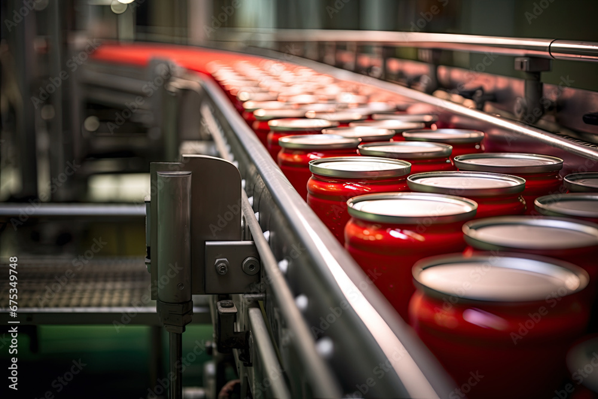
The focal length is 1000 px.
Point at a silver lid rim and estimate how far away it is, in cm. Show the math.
Location: (502, 263)
Edge pixels: (411, 270), (587, 273)
Apparent size = sqrt((587 - 411)^2 + (273 - 270)^2) = 176 px
Actual size ≈ 7.9 cm
Depth = focal length * actual size / apparent size = 1000 * 7.9 / 176 = 44.9 cm
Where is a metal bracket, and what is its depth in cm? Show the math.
Location: (531, 88)
Edge pixels: (529, 124), (533, 57)
Apparent size = sqrt((533 - 529)^2 + (124 - 57)^2) = 67 px
Actual size ≈ 6.5 cm
Depth = focal length * actual size / apparent size = 1000 * 6.5 / 67 = 97.0 cm
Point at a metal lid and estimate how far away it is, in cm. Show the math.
Location: (499, 277)
Edge pixels: (413, 275), (588, 280)
Apparent size = sqrt((588 - 413)^2 + (280 - 275)^2) = 175 px
Actual size ≈ 7.6 cm
Depth = focal length * actual size / apparent size = 1000 * 7.6 / 175 = 43.4 cm
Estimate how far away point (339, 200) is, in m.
0.584
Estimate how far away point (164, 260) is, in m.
0.605
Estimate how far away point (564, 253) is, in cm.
46.5
